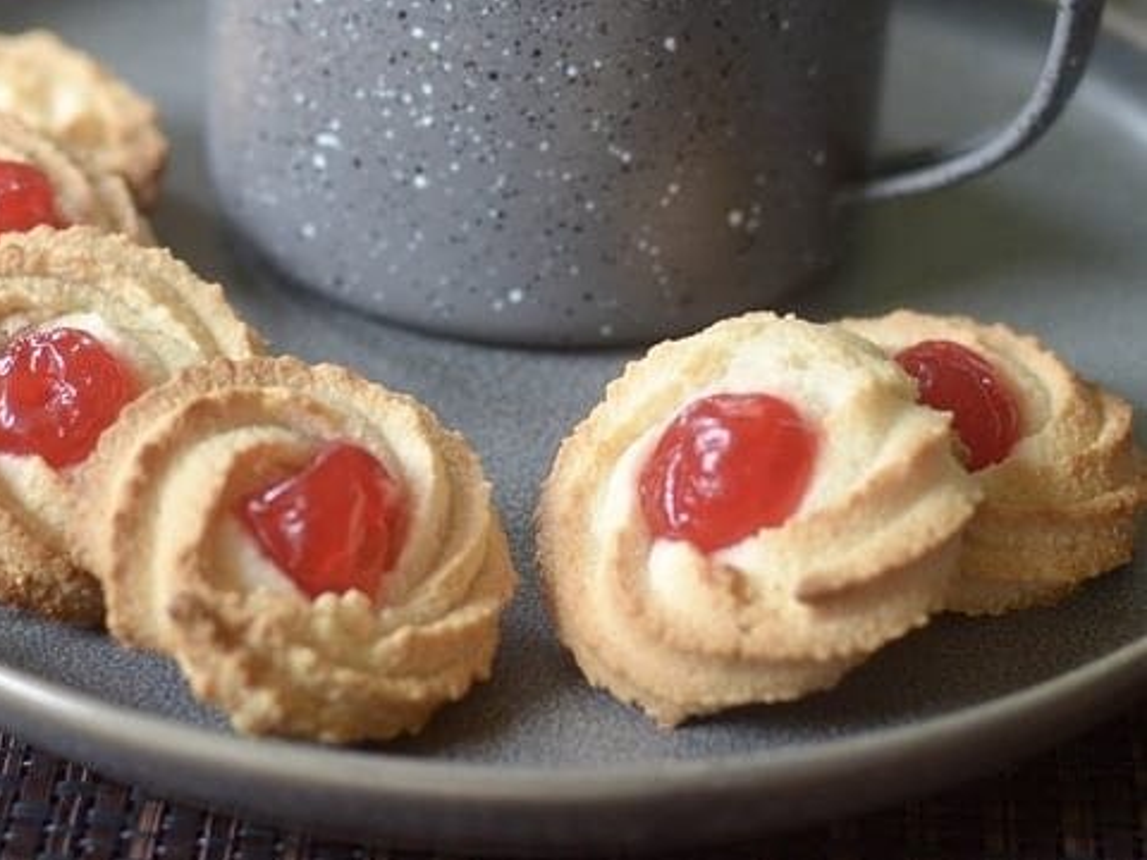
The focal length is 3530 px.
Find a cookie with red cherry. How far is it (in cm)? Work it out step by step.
Position in the image: (746, 519)
Edge pixels: (555, 624), (942, 414)
Span in the image = sqrt((942 - 555)**2 + (624 - 414)**2) = 440 px
True span ~ 4.5 cm
Distance from the camera = focal length * true span / span in the image = 3530 * 4.5 / 440 = 36.1 cm
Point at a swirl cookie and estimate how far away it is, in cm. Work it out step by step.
Position in the image: (299, 545)
Edge pixels: (99, 450), (495, 646)
Span in the image = sqrt((495 - 99)**2 + (646 - 450)**2) = 442 px
True span ~ 4.5 cm
Distance from the camera = focal length * true span / span in the image = 3530 * 4.5 / 442 = 35.9 cm
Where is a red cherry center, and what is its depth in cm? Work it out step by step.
Position in the image: (727, 469)
Edge pixels: (643, 517), (808, 424)
Span in the image = sqrt((808 - 643)**2 + (517 - 424)**2) = 189 px
True span ~ 2.0 cm
Distance from the camera = focal length * true span / span in the image = 3530 * 2.0 / 189 = 37.4 cm
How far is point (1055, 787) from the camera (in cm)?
37.5
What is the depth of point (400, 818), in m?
0.349
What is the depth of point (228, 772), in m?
0.348
